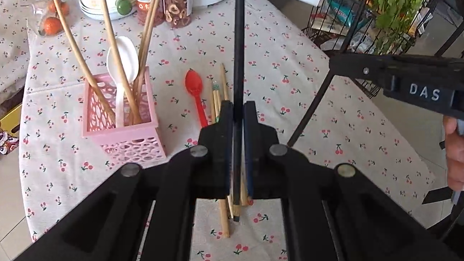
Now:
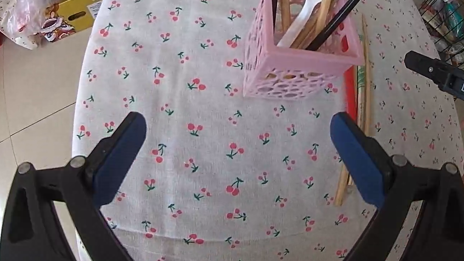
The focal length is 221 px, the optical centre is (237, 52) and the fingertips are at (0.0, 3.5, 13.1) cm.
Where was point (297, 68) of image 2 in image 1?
[121, 140]
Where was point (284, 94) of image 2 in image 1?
[142, 158]
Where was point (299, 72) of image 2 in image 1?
[126, 142]
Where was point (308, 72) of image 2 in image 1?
[132, 141]
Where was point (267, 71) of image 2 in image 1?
[104, 148]
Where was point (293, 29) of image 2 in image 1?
[118, 112]
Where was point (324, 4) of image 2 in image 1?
[126, 89]
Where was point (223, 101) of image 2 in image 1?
[106, 174]
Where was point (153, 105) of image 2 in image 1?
[64, 186]
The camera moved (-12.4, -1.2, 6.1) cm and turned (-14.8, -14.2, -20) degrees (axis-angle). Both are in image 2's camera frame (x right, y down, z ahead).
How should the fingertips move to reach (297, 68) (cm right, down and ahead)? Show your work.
In image 1: (121, 140)
Lens distortion: too large to triangulate
Estimated depth ≈ 15.5 cm
Right of the camera = (x - centre x) · depth / focal length = (297 - 237) · 15.5 / 221 = 4.2 cm
Down from the camera = (y - centre y) · depth / focal length = (68 - 52) · 15.5 / 221 = 1.1 cm
Offset = (right, down, depth) - fingertips = (4.2, 1.1, 15.5) - (0.0, 3.5, 13.1) = (4.2, -2.4, 2.4) cm
Between the fingers? no
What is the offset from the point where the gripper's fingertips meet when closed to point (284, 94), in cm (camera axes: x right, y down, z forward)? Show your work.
In image 1: (142, 158)
Lens distortion: too large to triangulate
Estimated depth ≈ 20.7 cm
Right of the camera = (x - centre x) · depth / focal length = (284 - 237) · 20.7 / 221 = 4.4 cm
Down from the camera = (y - centre y) · depth / focal length = (94 - 52) · 20.7 / 221 = 3.9 cm
Offset = (right, down, depth) - fingertips = (4.4, 3.9, 20.7) - (0.0, 3.5, 13.1) = (4.4, 0.4, 7.6) cm
Between the fingers? no
